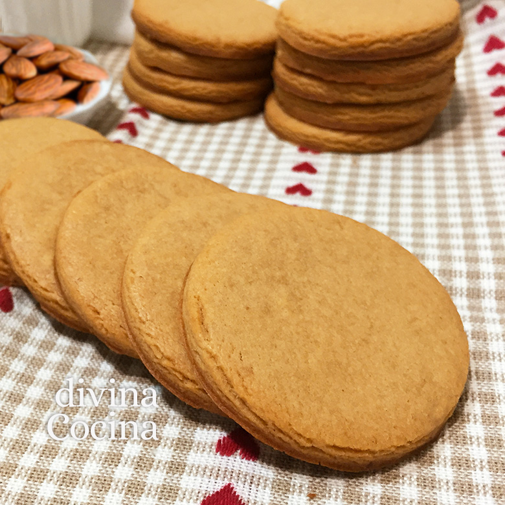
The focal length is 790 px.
What's the distance from my viewpoint to the round cookie near x=324, y=338?
19.7 cm
depth from camera for the spot at x=445, y=399
19.9 cm
closest to cam between the almond near x=83, y=70 and the spot at x=52, y=265?
The spot at x=52, y=265
what's the real distance the almond near x=83, y=70 to the round cookie near x=324, y=338
17.8 cm
Could you estimate how far the spot at x=419, y=105 is from the camera?
30.2 cm
Distance from camera to the spot at x=228, y=403: does it exceed 40 cm? Reply YES or NO.
NO
Can you estimate how far the spot at x=419, y=105 is from the spot at x=228, y=403?
16.2 cm
